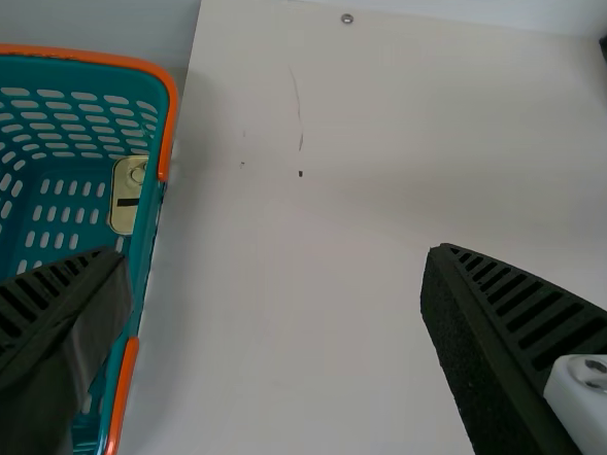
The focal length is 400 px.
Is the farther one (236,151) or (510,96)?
(510,96)

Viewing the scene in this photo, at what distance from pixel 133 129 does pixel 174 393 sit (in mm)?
291

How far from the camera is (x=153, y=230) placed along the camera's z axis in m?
0.333

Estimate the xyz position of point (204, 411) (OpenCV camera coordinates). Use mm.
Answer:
(-81, 150, 329)

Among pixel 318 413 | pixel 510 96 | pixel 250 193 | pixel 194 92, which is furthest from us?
pixel 510 96

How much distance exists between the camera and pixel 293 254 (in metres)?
0.375

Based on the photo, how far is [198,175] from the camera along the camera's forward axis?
1.287 feet

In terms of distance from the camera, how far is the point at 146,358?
1.109ft

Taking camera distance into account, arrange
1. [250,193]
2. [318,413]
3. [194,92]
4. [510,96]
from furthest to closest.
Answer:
1. [510,96]
2. [194,92]
3. [250,193]
4. [318,413]

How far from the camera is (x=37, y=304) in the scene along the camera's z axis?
8.8 cm

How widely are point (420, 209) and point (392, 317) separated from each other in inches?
4.40

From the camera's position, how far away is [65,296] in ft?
0.290

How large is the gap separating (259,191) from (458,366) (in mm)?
318

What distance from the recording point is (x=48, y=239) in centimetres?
49.9

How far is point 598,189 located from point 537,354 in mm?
449

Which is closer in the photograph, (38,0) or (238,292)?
(238,292)

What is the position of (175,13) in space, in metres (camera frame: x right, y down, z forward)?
(-0.158, -0.264, 0.488)

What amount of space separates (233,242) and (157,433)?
0.553ft

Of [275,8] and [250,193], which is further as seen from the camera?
[275,8]

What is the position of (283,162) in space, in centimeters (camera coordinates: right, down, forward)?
(-2.0, -6.6, 40.4)

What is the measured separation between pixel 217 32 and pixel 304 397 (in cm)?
39.0

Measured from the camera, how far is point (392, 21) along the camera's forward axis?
0.472 metres

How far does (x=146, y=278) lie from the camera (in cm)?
35.3
